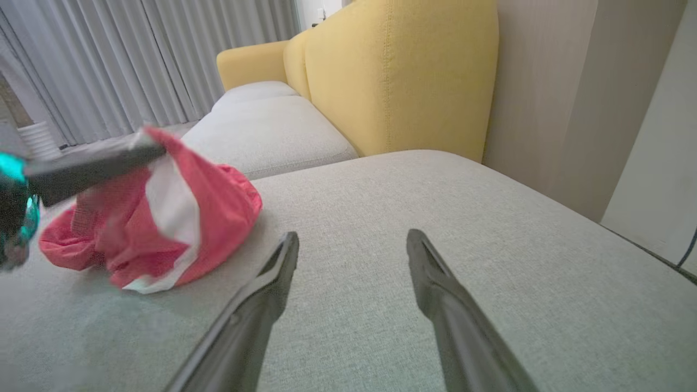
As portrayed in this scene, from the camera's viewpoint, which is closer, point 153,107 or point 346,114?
point 346,114

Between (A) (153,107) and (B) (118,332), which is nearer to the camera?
(B) (118,332)

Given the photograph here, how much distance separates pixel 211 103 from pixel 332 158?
10.691 feet

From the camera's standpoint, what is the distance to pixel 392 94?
59.7 cm

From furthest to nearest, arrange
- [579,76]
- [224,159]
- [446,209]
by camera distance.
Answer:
[224,159], [579,76], [446,209]

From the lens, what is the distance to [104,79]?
280.0 centimetres

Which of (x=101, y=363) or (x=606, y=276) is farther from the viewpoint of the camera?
(x=606, y=276)

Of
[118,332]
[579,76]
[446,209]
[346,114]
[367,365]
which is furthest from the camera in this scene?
[346,114]

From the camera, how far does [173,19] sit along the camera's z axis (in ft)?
9.009

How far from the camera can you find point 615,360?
16.4 cm

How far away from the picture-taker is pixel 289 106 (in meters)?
1.145

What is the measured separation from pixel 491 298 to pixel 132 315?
11.90 inches

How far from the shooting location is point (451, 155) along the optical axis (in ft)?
1.638

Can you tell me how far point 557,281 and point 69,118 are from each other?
14.376ft

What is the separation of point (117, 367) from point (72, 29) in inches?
160.23

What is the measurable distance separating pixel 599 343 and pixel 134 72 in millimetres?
4060

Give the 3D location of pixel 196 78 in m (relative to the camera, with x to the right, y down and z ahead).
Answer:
(-1.766, -1.615, 3.062)

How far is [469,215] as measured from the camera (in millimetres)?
307

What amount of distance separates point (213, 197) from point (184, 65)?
364.9cm

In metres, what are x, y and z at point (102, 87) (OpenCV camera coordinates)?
(-2.711, -1.433, 2.820)

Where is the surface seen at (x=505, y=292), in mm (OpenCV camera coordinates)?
(126, 61, 215)

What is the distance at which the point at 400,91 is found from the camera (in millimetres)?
591

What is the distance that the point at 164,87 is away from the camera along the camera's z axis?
9.853 ft
